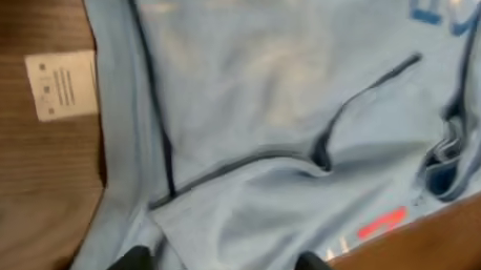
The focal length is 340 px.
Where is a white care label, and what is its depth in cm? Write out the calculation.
Position in the image: (61, 86)
Edges: (59, 53), (64, 117)
Apparent size = √((64 − 59)² + (117 − 53)²) = 64 px
True size ≈ 2.5 cm
Depth = focal length × true size ÷ apparent size = 340 × 2.5 ÷ 64 = 13.3 cm
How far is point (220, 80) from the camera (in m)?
0.162
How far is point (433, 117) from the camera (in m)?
0.251
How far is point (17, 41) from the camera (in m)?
0.119
